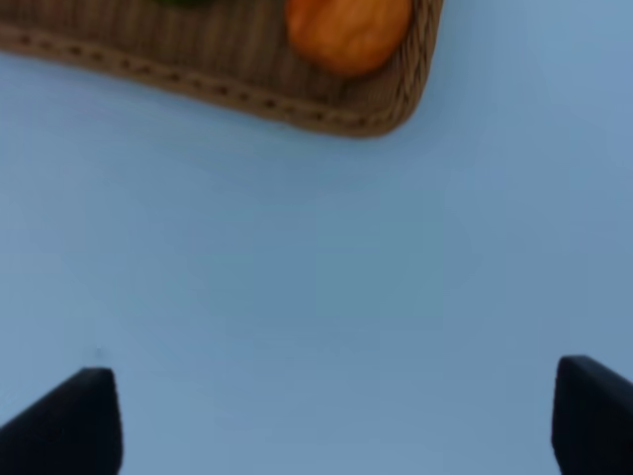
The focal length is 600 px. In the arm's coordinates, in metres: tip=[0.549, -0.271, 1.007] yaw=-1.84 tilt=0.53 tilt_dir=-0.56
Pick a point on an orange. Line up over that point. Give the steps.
Orange: pixel (350, 37)
Spot straight below the gripper: (240, 331)
Error right in the image ~ 0.053 m
Error up in the image ~ 0.162 m
Image right, in the arm's axes = (cos(yaw), sin(yaw)) = (cos(-1.84), sin(-1.84)) = (-0.266, -0.964)
Image up, in the arm's axes = (-sin(yaw), cos(yaw)) = (0.964, -0.266)
Move = error right * image right + error up * image up = 0.053 * (-0.266, -0.964) + 0.162 * (0.964, -0.266) = (0.142, -0.094) m
Target = tip + move = (0.549, -0.271) + (0.142, -0.094) = (0.691, -0.365) m
Length of the move = sqrt(0.142**2 + (-0.094)**2) = 0.170 m
Lined up already (within 0.02 m)? 0.170 >= 0.02, so no
